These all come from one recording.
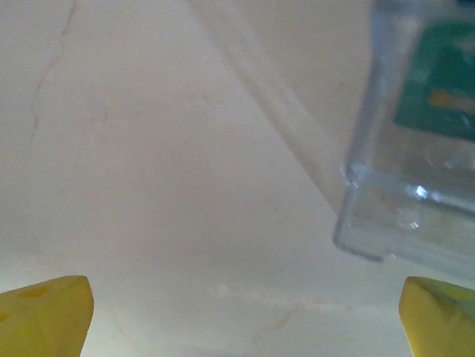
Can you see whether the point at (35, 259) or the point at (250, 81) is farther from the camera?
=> The point at (35, 259)
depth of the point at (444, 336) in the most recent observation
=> Around 75 mm
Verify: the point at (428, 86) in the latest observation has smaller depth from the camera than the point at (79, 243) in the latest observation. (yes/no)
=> Yes
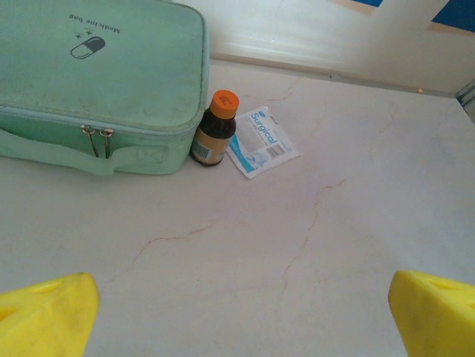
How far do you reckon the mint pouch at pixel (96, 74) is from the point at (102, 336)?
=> Around 245 mm
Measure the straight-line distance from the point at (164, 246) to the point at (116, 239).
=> Around 48 mm
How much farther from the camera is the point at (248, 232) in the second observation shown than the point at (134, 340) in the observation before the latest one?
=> 167 mm
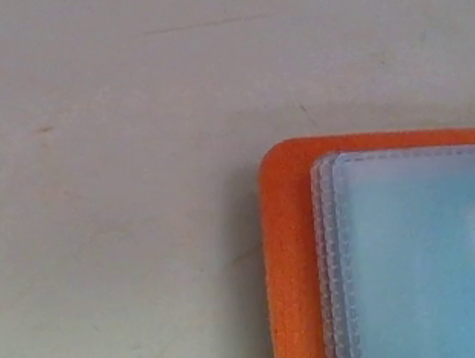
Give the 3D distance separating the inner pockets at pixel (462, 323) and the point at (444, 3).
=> Around 68 mm
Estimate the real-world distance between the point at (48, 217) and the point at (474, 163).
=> Around 79 mm
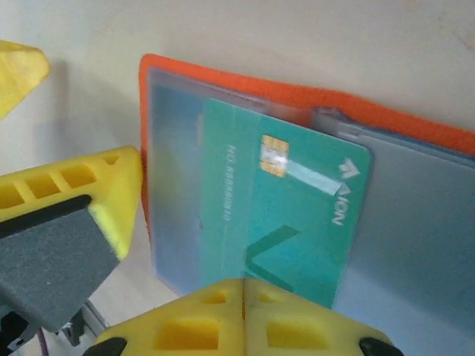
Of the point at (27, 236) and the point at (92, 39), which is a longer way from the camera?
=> The point at (92, 39)
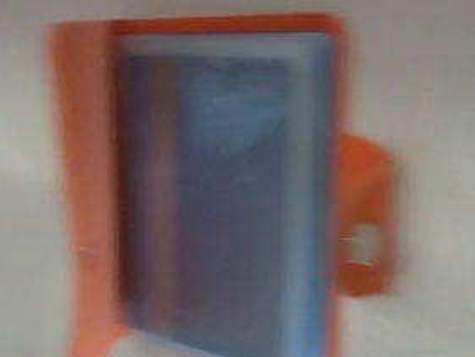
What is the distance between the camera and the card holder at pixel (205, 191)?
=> Around 190 mm
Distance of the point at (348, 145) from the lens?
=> Around 173 mm
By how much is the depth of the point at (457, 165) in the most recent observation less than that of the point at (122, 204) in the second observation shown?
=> 155 mm
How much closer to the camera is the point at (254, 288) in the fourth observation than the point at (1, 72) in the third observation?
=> 27 mm
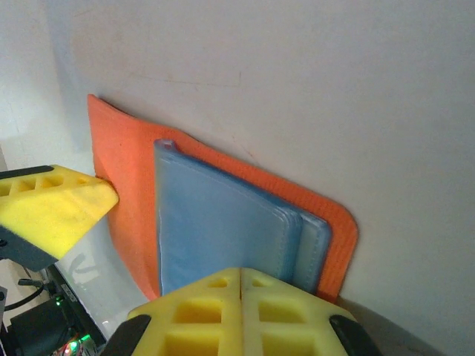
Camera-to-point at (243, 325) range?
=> Around 61 mm
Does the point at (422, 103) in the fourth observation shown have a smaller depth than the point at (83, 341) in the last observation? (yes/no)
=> Yes
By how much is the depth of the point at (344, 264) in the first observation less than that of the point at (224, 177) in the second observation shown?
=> 256 mm
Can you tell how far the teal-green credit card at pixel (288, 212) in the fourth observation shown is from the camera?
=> Around 116 mm
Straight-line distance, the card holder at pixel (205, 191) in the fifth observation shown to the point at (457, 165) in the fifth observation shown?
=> Around 66 mm
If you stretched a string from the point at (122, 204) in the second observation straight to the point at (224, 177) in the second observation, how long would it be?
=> Around 126 mm
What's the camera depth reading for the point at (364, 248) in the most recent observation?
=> Around 68 mm
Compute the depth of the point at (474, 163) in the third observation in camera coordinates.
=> Around 115 mm
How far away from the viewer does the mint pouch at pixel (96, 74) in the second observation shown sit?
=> Around 288 mm
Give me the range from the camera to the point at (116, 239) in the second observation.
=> Around 298 mm
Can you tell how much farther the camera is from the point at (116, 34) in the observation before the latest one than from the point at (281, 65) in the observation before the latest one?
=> Around 27 mm
